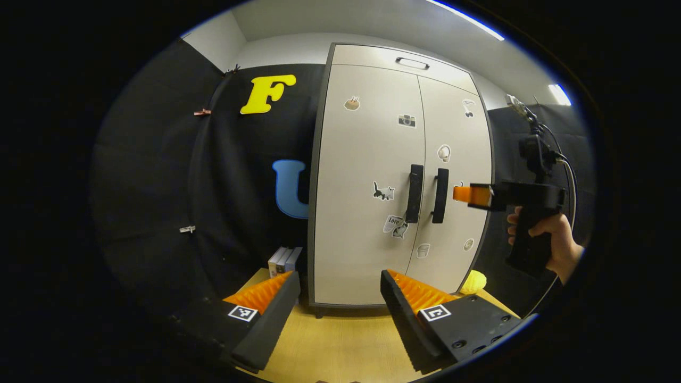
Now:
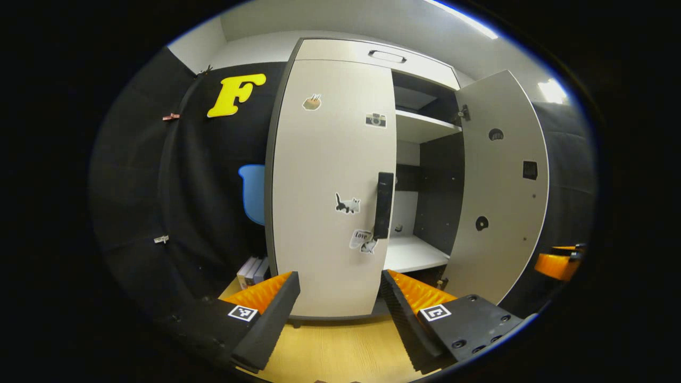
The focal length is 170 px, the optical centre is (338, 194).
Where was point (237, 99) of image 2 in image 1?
[269, 98]
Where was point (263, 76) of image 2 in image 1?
[293, 77]
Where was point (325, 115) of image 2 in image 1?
[364, 115]
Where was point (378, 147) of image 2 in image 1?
[409, 144]
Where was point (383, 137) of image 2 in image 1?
[414, 135]
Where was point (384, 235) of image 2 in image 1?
[414, 219]
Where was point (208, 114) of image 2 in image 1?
[241, 111]
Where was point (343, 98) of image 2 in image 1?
[378, 101]
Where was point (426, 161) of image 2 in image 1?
hidden
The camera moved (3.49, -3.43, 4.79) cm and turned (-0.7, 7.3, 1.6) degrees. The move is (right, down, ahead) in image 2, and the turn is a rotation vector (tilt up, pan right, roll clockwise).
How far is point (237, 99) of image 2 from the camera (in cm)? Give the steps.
Match in image 1: (269, 98)
Lens distortion: too large to triangulate
Depth by eye ≈ 60.2 cm
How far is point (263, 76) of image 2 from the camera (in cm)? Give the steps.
Match in image 1: (293, 77)
Lens distortion: too large to triangulate
Depth by eye ≈ 60.4 cm
